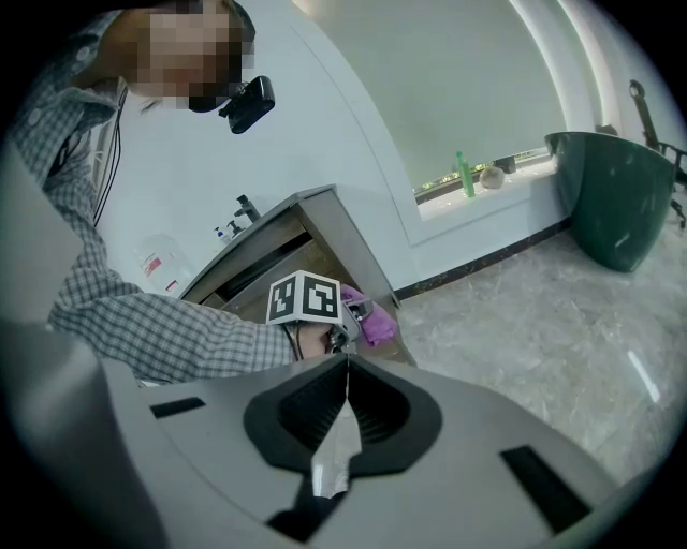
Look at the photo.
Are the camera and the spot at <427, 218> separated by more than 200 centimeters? no
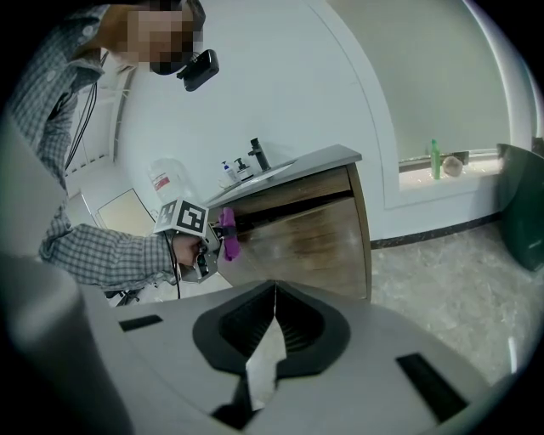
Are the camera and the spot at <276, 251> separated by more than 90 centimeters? no
